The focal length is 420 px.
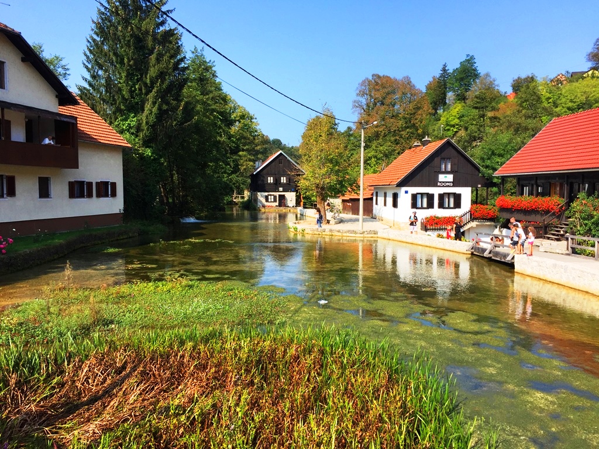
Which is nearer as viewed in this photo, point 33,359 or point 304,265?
point 33,359

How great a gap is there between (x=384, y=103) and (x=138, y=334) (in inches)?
2824

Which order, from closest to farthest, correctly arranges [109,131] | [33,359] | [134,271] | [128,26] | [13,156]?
[33,359]
[134,271]
[13,156]
[109,131]
[128,26]

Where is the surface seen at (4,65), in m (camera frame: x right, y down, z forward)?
(-15.15, -8.20, 21.62)

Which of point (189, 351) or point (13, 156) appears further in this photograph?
point (13, 156)

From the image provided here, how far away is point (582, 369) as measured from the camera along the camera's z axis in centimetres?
818

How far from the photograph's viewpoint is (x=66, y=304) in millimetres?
11297

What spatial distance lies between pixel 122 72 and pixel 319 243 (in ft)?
79.0

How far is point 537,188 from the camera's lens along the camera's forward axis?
91.7 feet

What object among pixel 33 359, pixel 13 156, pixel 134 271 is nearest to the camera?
pixel 33 359

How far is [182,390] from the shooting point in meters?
5.84

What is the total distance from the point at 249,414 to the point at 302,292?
873 cm

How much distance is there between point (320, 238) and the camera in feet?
101

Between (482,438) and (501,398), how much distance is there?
1.41 m

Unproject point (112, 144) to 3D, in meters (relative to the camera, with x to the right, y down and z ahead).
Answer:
(-13.16, -5.66, 29.59)

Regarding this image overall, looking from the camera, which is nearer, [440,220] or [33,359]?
[33,359]

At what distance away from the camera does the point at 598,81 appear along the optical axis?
5684 cm

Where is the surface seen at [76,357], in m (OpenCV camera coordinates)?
(-3.59, 2.15, 6.79)

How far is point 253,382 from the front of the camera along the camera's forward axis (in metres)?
6.25

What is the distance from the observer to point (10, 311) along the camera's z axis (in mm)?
10547

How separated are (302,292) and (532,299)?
24.5ft

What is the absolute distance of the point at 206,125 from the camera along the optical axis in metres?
46.2

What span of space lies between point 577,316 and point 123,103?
38091 millimetres
